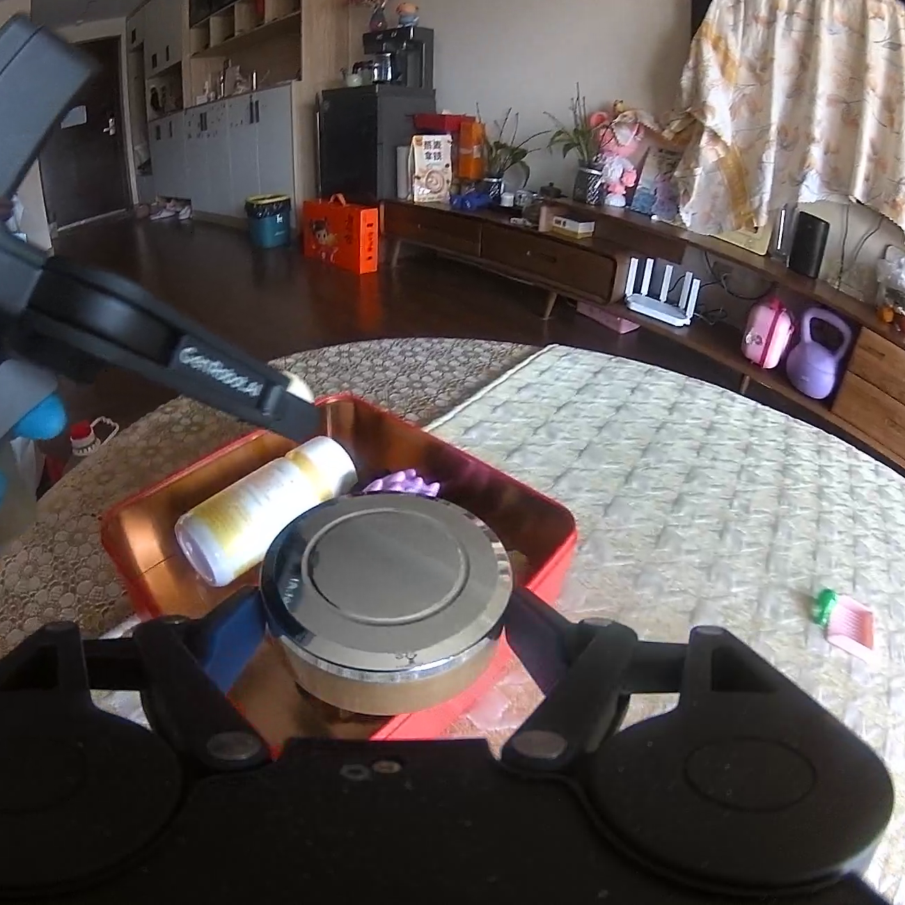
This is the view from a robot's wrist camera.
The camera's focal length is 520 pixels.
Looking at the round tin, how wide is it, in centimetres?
5.6

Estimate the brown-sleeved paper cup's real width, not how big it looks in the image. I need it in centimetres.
no brown-sleeved paper cup in view

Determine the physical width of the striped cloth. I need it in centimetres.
no striped cloth visible

